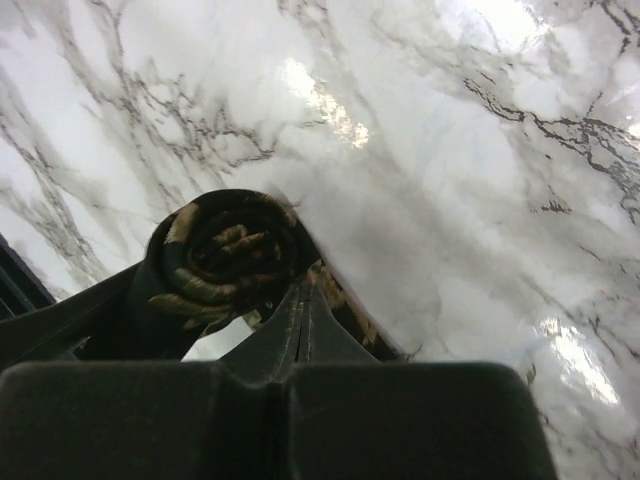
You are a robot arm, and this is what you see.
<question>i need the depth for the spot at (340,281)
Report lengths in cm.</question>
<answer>16.7 centimetres</answer>
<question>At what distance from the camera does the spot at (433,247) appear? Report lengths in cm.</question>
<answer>14.4 centimetres</answer>
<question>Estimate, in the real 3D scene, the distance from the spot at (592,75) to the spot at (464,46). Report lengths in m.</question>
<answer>0.036 metres</answer>
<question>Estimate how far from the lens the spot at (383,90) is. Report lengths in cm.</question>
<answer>13.3 centimetres</answer>
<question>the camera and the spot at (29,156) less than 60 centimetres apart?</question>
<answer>Yes</answer>
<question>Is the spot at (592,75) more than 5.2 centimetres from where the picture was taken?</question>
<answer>Yes</answer>
